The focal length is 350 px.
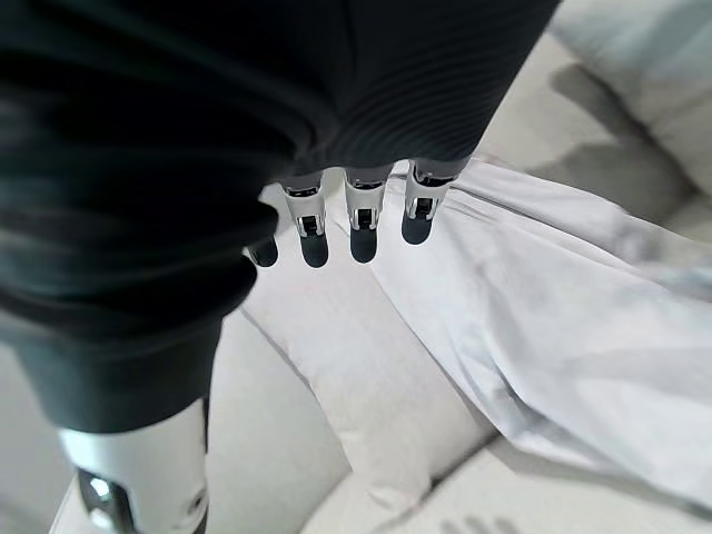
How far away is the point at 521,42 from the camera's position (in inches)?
2.49

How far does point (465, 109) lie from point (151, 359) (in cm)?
8.2

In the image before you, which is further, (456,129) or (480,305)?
(480,305)

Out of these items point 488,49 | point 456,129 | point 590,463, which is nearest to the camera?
point 488,49

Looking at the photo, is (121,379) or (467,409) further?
(467,409)

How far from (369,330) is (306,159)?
373mm

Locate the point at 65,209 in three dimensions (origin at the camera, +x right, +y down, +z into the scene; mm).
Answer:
(-33, -9, 43)

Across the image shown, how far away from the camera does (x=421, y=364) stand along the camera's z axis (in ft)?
1.34

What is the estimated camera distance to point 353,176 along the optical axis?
139 mm

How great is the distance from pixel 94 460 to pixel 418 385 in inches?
14.82

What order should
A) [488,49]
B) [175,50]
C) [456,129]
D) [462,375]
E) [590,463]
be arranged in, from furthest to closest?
[462,375] > [590,463] > [456,129] > [488,49] > [175,50]

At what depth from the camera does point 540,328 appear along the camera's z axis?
31.6 centimetres

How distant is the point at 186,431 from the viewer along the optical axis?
0.219 ft

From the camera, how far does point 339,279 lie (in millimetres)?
467

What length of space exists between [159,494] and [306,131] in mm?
75

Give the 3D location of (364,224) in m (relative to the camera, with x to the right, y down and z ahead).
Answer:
(0.014, -0.032, 0.190)

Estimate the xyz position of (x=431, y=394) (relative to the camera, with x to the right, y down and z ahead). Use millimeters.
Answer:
(103, 124, 396)

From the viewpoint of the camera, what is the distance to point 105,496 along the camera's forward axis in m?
0.07

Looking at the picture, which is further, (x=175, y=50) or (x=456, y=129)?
(x=456, y=129)

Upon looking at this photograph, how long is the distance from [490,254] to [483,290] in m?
0.04

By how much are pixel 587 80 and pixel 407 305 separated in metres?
0.39

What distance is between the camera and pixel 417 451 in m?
0.39

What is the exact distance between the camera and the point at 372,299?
1.463ft
